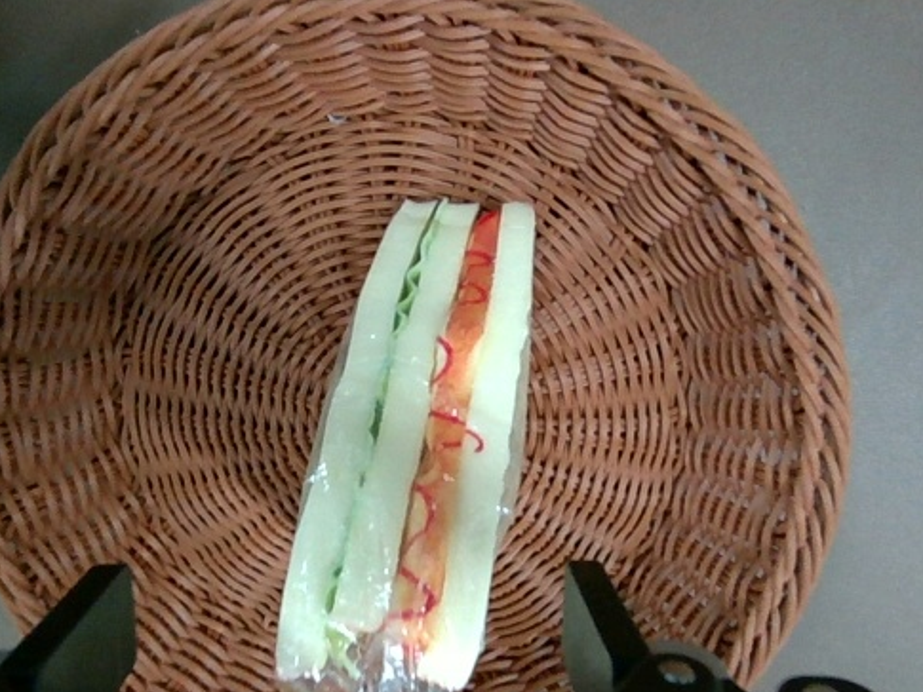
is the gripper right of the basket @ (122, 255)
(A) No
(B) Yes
B

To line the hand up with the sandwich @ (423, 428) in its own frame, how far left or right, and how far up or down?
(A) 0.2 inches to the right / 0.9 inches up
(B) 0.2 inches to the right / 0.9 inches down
A

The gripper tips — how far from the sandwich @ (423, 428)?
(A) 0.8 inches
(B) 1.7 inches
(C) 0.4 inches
B

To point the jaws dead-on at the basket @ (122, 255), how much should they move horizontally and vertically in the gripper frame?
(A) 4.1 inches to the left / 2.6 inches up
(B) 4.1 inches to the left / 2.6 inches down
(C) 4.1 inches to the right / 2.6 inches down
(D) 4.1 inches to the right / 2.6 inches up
A

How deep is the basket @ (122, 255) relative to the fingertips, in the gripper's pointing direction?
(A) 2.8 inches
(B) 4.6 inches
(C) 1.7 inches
B

